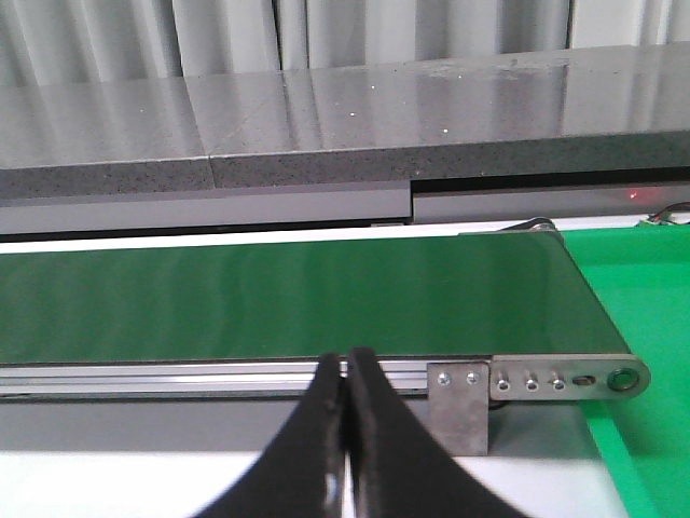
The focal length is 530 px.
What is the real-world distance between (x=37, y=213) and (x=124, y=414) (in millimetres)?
327

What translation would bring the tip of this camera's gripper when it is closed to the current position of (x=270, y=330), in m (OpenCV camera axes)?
(-0.047, 0.016, 0.189)

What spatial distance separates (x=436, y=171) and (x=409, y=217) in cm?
5.9

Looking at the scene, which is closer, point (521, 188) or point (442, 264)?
point (442, 264)

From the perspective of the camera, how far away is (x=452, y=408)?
27.6 centimetres

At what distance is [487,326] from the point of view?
0.289 meters

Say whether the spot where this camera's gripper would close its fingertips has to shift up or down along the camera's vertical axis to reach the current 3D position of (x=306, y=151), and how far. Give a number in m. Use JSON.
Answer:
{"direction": "up", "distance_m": 0.125}

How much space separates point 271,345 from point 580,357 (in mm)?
160

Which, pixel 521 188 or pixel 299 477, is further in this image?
pixel 521 188

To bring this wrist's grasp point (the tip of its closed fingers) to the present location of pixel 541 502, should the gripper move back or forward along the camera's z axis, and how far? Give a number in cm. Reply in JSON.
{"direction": "forward", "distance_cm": 14.2}

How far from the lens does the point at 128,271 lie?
0.380 m

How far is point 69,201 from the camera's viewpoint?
55.7cm

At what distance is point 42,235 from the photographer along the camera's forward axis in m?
0.581

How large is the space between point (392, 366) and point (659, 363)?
0.180m

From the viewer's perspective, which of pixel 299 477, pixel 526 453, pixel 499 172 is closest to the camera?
pixel 299 477

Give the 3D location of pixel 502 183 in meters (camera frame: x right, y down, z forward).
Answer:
(0.152, -0.063, 0.523)

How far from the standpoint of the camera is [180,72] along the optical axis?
0.958m

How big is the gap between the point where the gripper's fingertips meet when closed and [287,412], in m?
0.227

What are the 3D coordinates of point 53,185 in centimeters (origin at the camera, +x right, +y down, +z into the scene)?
(-30.0, -6.4, 54.0)

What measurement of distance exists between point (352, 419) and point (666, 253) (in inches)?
16.59

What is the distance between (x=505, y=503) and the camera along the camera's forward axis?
0.063 meters

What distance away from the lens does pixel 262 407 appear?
33.4 cm

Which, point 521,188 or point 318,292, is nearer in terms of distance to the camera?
point 318,292

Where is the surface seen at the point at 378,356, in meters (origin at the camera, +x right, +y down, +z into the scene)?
(0.016, 0.057, 0.278)

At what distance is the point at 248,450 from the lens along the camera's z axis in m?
0.306

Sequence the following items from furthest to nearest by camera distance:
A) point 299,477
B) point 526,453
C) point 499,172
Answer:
point 499,172, point 526,453, point 299,477

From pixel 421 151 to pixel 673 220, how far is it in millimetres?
236
